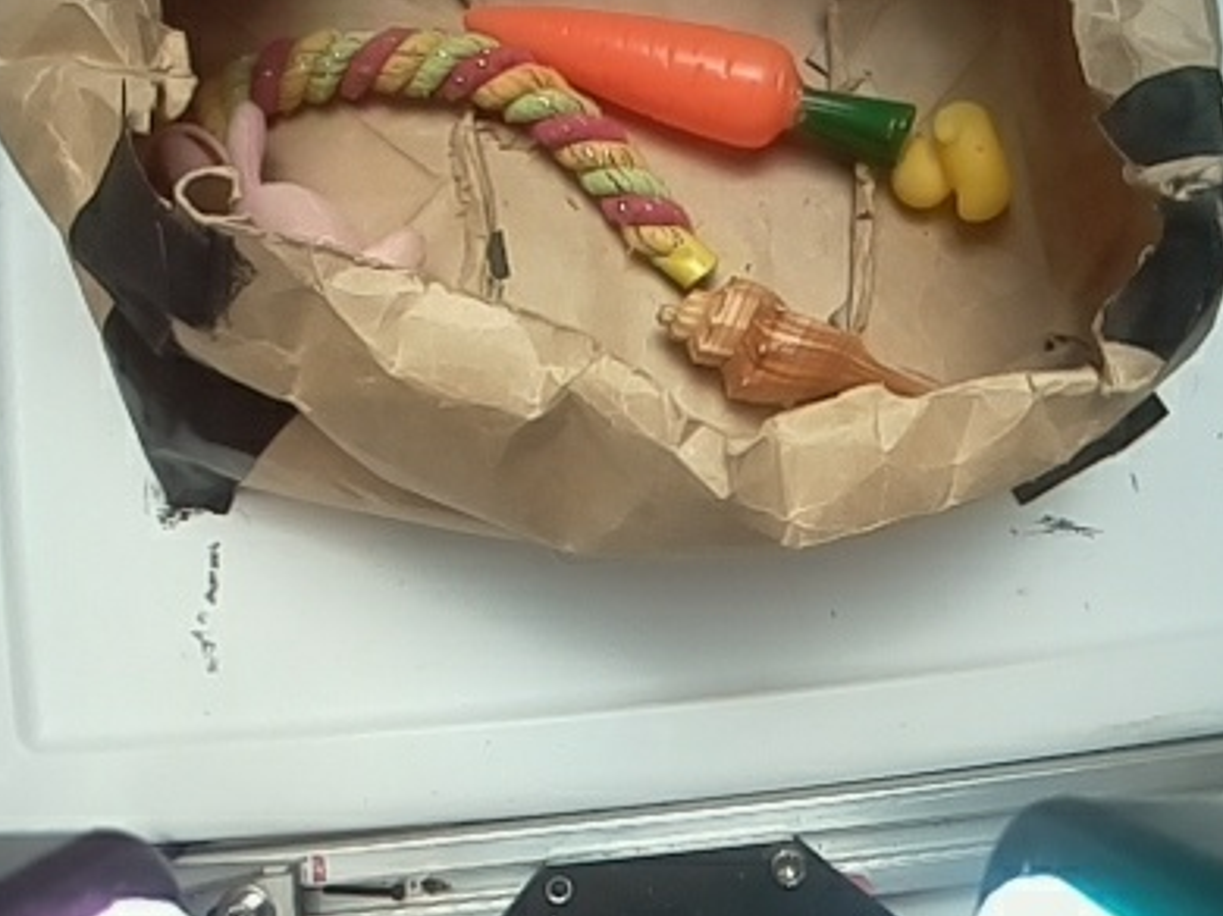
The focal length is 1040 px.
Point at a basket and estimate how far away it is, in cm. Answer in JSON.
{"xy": [540, 425], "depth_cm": 18.8}
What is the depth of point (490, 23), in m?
0.291
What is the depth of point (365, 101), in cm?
29.9
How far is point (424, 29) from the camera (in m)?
0.282
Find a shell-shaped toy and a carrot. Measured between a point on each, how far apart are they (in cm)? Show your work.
Shell-shaped toy: pixel (776, 343), depth ≈ 27.1 cm
Carrot: pixel (647, 70), depth ≈ 28.2 cm
Gap in the image plane ≈ 8.4 cm
Depth gap = 28.2 − 27.1 = 1.1 cm
Straight-line distance = √(gap in the image plane² + depth gap²) = √(8.4² + 1.1²) = 8.5 cm
